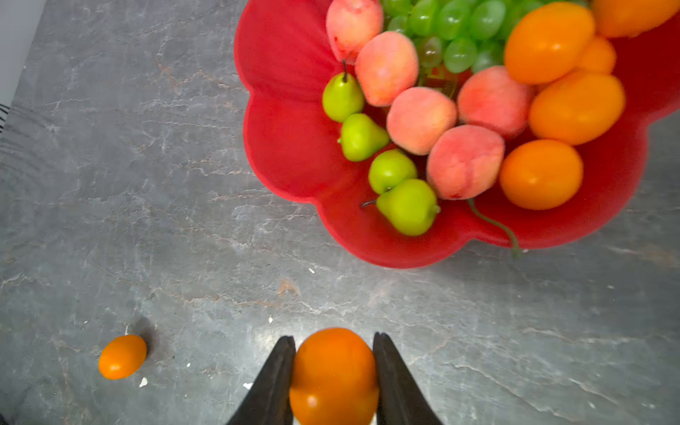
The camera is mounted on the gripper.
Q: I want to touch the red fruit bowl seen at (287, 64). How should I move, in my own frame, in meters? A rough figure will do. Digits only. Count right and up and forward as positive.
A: -0.04, 0.10, 0.15
